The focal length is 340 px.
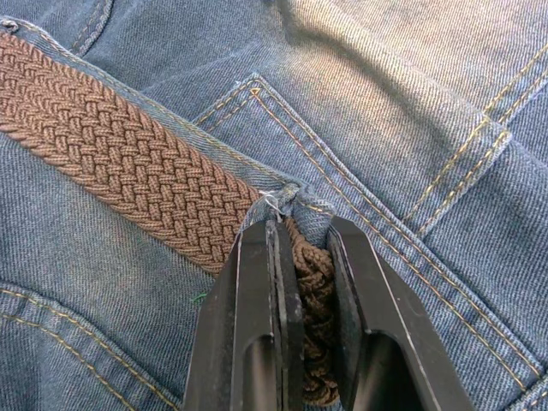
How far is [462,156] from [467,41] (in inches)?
2.16

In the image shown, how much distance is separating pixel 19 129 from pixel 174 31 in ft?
0.237

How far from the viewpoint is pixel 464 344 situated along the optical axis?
0.294 feet

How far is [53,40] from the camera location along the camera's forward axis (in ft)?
0.450

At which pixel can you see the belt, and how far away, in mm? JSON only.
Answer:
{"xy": [129, 163], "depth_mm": 103}

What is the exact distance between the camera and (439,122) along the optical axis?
105 millimetres

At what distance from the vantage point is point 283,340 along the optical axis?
0.198 feet

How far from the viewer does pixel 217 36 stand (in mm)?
141

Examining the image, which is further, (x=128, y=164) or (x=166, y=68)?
(x=166, y=68)

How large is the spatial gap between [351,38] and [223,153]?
0.206 feet

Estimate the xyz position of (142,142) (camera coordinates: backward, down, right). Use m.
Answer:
(-0.105, -0.019, -0.041)

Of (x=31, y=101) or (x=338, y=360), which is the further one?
(x=31, y=101)

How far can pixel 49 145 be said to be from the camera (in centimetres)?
10.8

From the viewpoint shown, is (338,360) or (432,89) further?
(432,89)

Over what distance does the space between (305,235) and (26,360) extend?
9.4cm

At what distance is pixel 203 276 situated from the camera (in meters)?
0.097

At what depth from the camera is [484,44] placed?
12.3 cm

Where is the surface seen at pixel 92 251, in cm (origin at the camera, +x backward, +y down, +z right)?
(-10.7, 1.5, -5.8)
